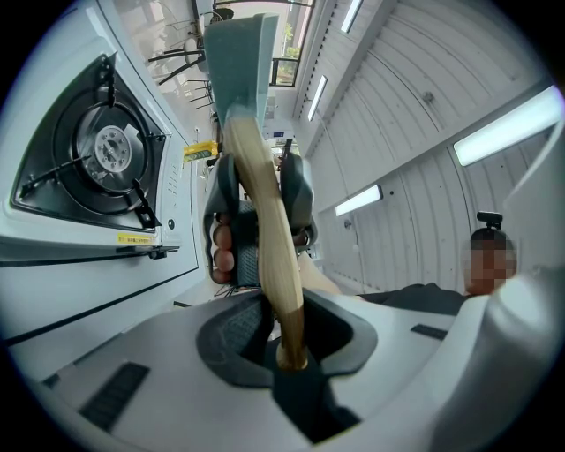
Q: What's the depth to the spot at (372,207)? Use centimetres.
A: 204.5 centimetres
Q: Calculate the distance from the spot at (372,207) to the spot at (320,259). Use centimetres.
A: 234.1 centimetres
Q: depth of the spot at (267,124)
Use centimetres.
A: 400.6 centimetres
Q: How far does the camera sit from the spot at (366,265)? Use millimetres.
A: 2385 millimetres
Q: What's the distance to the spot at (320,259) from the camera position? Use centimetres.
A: 392.3 centimetres
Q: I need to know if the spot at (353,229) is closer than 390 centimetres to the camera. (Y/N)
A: Y
